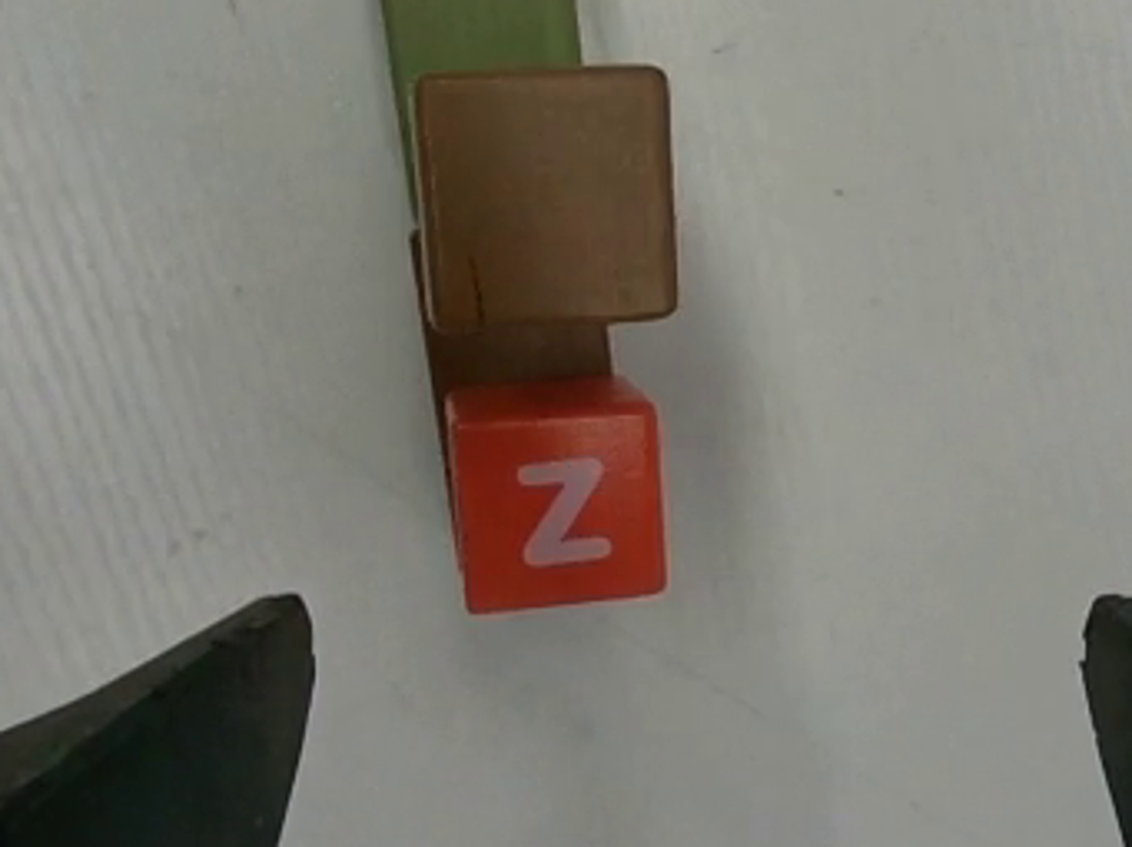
For this image, determine the depth of the brown block at (546, 184). In centimetres, please. No need to be exact. Answer in JSON. Answer: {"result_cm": 15}
Let me know whether the brown block at (546, 184) exceeds 1.5 centimetres in width. Answer in JSON. Answer: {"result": true}
Distance of the red-orange cube at (559, 523) relative to the brown block at (546, 184) (centimetres)? No need to be exact. Answer in JSON. Answer: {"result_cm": 6}
need width of the red-orange cube
In centimetres, please. No need to be exact. Answer in JSON. Answer: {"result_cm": 3}
